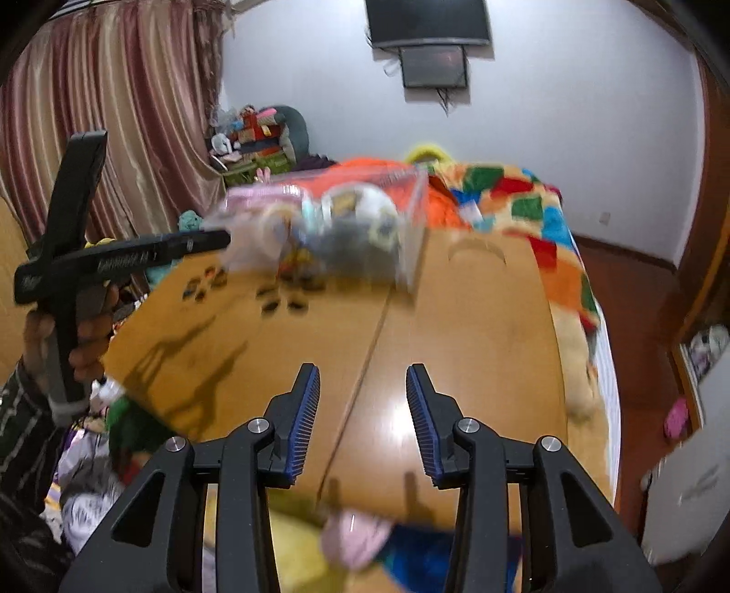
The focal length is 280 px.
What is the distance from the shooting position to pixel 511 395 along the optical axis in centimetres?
17.7

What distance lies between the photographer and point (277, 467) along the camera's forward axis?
0.06 m

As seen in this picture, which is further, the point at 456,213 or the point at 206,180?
the point at 206,180

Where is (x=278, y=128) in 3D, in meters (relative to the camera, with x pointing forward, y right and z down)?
(1.685, -0.575, -1.252)

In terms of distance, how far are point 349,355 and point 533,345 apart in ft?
0.52

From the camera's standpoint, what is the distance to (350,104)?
62.18 inches

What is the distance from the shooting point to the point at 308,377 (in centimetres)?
10.0

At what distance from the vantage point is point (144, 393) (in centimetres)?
21.2

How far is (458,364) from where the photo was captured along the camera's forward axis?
0.20 m

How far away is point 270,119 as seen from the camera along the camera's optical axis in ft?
5.22

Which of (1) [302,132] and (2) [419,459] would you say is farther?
(1) [302,132]

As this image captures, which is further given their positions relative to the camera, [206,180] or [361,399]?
[206,180]

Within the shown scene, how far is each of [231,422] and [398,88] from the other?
1938 millimetres

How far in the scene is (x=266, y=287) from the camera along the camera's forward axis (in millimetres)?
310

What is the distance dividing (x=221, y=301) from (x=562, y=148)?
197.4 centimetres

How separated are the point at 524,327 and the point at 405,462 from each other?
15.6 centimetres

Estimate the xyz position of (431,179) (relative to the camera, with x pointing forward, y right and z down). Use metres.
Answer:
(0.567, 0.159, -0.271)

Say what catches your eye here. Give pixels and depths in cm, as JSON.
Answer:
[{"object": "patchwork blanket", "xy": [524, 200], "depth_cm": 67.0}]
